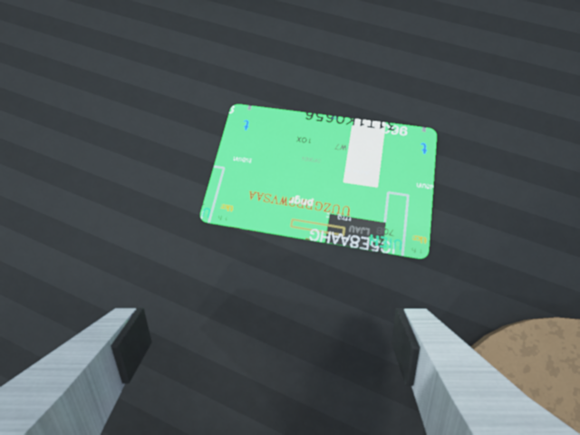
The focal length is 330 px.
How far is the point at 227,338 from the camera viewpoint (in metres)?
0.115

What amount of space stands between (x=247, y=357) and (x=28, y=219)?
4.12 inches

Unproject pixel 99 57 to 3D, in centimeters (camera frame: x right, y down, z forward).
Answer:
(-9.1, -7.6, 15.9)

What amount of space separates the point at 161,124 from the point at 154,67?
0.032 metres

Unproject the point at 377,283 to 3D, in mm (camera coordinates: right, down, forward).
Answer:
(31, 23, 118)

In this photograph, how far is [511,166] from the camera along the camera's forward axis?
0.128 m

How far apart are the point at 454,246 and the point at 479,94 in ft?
0.221

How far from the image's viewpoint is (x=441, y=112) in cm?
13.7

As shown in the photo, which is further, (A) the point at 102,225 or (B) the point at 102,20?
(B) the point at 102,20

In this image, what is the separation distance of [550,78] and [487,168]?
0.052 m

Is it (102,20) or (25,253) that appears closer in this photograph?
(25,253)

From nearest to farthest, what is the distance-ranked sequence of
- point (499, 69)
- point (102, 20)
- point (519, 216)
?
point (519, 216) → point (499, 69) → point (102, 20)

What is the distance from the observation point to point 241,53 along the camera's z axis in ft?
0.504

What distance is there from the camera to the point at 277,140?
5.41 inches

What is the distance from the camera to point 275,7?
6.34 inches

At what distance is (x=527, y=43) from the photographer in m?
0.145

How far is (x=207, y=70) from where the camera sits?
152 millimetres
